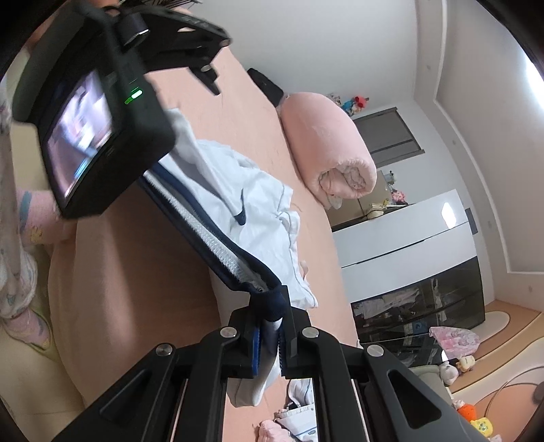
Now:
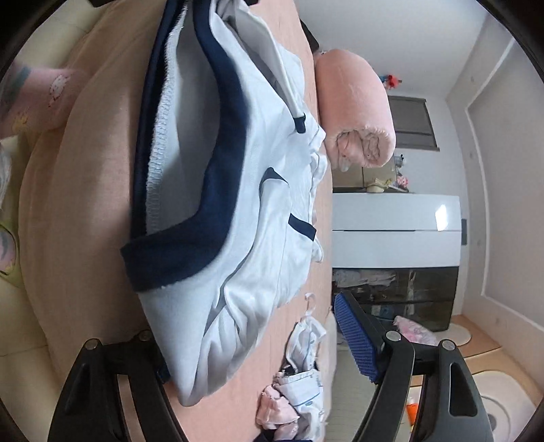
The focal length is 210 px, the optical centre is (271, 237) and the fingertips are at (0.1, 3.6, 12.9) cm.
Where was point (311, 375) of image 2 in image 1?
[312, 408]
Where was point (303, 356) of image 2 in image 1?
[304, 393]
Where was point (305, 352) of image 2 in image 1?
[305, 389]
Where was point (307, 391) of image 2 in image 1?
[308, 422]
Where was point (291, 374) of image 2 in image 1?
[291, 409]
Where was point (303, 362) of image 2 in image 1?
[304, 398]
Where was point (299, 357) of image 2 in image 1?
[300, 394]
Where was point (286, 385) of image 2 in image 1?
[285, 418]
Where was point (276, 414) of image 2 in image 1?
[271, 440]
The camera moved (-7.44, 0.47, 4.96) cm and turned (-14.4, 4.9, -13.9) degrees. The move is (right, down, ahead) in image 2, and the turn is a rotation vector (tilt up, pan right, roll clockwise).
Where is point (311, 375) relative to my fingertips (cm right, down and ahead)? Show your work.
Match in image 1: (312, 408)
Lens distortion: too large to triangulate
Depth by eye ≈ 24.1 cm
Right of the camera ≈ 5.5 cm
Down from the camera ≈ 19.2 cm
From the fingertips = (right, down, depth) - fingertips = (5.5, 19.2, 24.1) - (0.1, 3.6, 12.9) = (5.4, 15.6, 11.2) cm
Between the fingers? no
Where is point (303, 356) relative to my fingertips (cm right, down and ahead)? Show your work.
Match in image 1: (304, 393)
Lens distortion: too large to triangulate
Depth by eye ≈ 27.5 cm
Right of the camera ≈ 4.9 cm
Down from the camera ≈ 17.9 cm
From the fingertips = (right, down, depth) - fingertips = (4.9, 17.9, 27.5) - (0.1, 3.6, 12.9) = (4.8, 14.3, 14.6) cm
Between the fingers? no
